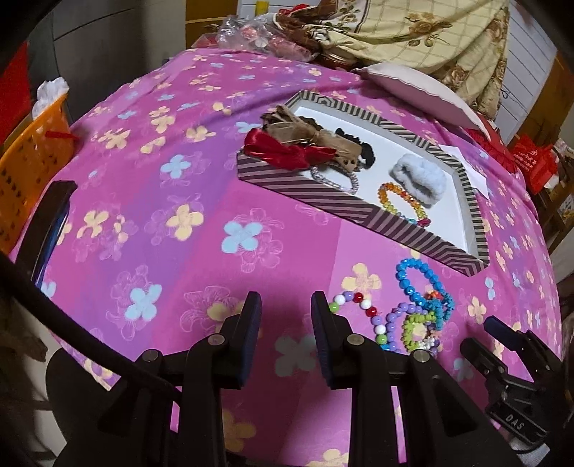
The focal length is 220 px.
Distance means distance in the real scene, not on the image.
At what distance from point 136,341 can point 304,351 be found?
14.1 cm

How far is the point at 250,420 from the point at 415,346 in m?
0.158

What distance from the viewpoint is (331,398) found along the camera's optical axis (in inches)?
5.57

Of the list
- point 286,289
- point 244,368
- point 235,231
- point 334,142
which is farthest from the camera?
point 334,142

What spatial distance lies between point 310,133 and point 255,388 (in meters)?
0.263

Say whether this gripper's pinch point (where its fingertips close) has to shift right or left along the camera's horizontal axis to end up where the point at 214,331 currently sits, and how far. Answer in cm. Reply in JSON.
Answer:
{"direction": "left", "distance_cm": 5.7}

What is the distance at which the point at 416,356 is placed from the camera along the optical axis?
0.063 meters

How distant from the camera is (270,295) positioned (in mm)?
180

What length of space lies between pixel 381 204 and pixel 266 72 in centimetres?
46.7

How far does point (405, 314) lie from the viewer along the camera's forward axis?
18.5cm

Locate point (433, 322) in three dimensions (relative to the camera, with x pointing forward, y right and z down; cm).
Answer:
(17.2, 14.3, 7.9)

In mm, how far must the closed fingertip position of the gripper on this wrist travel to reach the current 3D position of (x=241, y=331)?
49

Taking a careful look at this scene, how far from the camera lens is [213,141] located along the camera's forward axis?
0.877ft

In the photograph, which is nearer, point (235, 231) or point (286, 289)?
point (286, 289)

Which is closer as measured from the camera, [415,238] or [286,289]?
[286,289]

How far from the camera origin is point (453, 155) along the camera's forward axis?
35.9 cm

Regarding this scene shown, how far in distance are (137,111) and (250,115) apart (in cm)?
24.3

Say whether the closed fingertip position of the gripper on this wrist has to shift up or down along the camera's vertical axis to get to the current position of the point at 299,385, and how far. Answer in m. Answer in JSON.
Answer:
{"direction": "down", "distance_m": 0.077}

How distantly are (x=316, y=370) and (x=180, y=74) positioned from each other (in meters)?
0.665

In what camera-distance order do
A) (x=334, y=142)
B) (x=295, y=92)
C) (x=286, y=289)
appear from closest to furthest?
(x=286, y=289)
(x=334, y=142)
(x=295, y=92)

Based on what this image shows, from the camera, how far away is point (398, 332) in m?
0.175

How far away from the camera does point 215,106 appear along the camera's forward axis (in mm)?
294

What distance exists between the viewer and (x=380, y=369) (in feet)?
0.197

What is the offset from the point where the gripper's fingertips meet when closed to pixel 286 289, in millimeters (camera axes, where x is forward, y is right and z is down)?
(54, -1, 6)

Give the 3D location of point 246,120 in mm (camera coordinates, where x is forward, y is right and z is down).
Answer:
(305, -63, -190)

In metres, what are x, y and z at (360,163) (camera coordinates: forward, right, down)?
(0.282, 0.101, -0.107)

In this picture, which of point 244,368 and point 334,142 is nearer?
point 244,368
